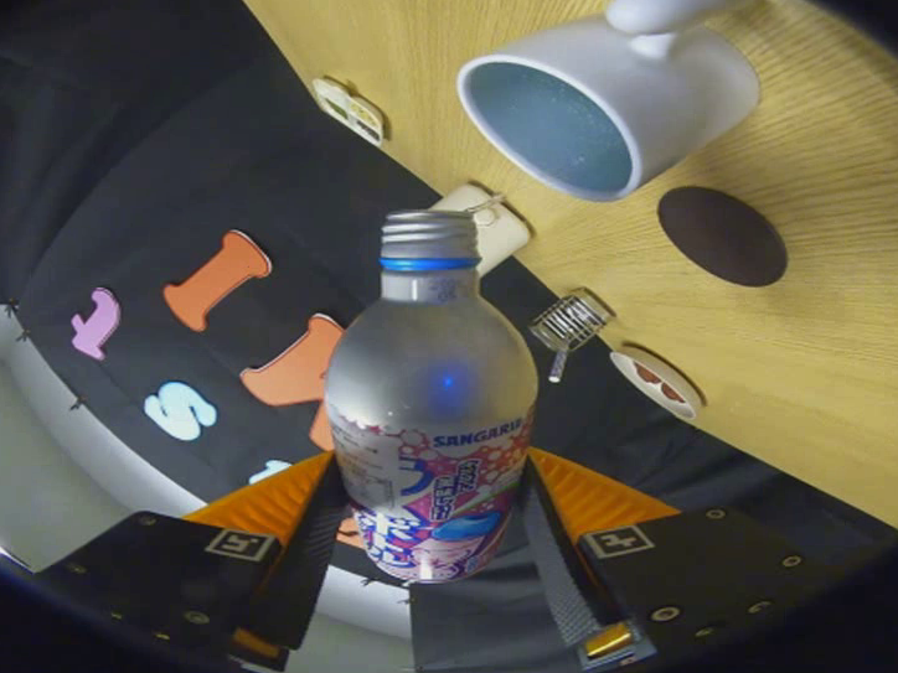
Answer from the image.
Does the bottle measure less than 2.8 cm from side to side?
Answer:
No
